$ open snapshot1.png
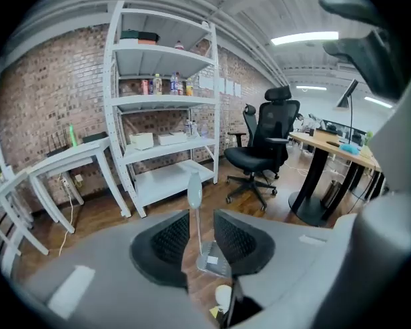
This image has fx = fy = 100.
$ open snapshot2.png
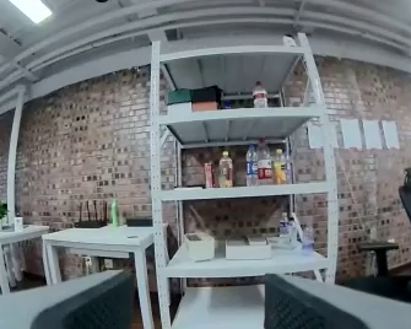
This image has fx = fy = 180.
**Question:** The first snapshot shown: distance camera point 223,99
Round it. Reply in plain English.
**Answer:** Seen from the camera, point 223,99 lies at a depth of 170 cm.

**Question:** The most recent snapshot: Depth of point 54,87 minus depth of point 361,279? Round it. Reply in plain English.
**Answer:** Point 54,87 sits deeper in the scene than point 361,279, by 114 cm.

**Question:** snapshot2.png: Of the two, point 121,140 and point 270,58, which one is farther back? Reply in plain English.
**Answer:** Comparing point 270,58 and point 121,140, the more distant object is point 121,140.

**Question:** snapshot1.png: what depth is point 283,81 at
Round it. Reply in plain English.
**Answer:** Point 283,81 has a depth from the camera of 283 cm.

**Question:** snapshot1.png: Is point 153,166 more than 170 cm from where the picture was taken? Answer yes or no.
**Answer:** No.

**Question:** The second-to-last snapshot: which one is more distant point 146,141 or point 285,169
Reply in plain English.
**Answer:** Comparing how far point 146,141 and point 285,169 are from the camera, the farther is point 285,169.

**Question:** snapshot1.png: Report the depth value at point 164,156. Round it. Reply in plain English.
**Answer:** From the lens, point 164,156 is about 139 cm away.

